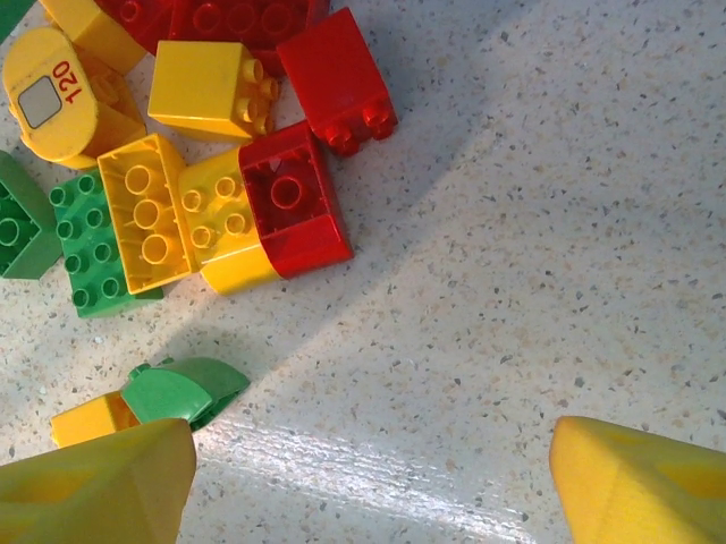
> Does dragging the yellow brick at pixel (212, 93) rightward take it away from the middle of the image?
no
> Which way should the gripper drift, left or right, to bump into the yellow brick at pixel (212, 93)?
left
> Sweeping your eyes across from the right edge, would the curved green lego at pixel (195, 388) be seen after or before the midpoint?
after
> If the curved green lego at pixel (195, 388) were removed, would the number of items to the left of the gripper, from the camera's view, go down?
yes
